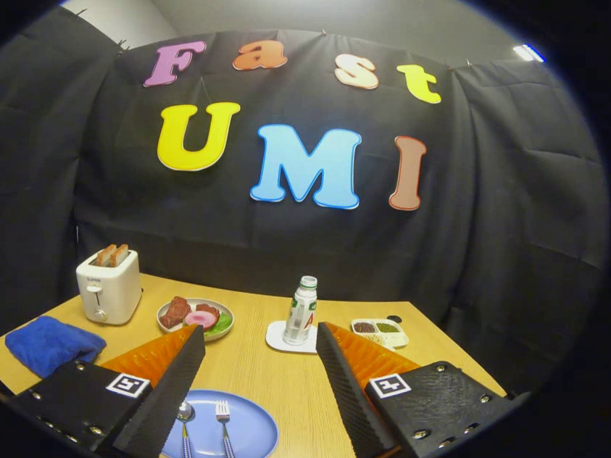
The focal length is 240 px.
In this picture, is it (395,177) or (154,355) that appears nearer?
(154,355)

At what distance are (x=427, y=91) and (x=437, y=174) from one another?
0.43 m

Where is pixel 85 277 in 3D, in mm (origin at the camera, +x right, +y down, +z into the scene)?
(-500, 128, 363)

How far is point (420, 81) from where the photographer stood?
741 millimetres

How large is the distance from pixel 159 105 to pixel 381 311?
1.25 m

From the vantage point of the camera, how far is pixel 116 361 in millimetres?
65

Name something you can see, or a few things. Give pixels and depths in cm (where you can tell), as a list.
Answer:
- divided condiment dish (380, 332): 60.6 cm
- spoon (185, 427)
- blue cloth (52, 344)
- white toaster (109, 293): 39.4 cm
- small bottle (301, 311): 50.6 cm
- blue plate (250, 431)

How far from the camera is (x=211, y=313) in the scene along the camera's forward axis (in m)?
0.57

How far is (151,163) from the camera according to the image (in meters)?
0.73

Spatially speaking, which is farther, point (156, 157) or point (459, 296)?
point (459, 296)

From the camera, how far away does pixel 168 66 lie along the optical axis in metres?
0.68

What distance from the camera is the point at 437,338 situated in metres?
0.58

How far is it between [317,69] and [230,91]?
351 millimetres

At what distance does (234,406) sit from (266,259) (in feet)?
1.87

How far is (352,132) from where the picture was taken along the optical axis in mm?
753

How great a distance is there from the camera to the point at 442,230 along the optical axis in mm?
818

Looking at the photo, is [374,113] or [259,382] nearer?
[259,382]

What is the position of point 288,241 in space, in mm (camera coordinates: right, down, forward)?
(-57, 49, 792)
